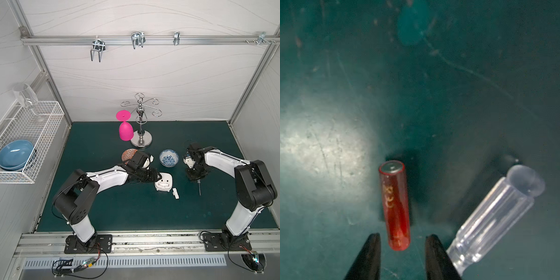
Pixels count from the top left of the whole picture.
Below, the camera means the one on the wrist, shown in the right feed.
**How long would the red battery @ (394, 204) be if I held it up to a ruler?**
About 5 cm, I think.

**Tell me if the red battery @ (394, 204) would slide into a 3 cm opening without touching the sides.**
yes

**What depth would a depth sensor at the camera report for the red battery @ (394, 204)?**
It's 9 cm away.

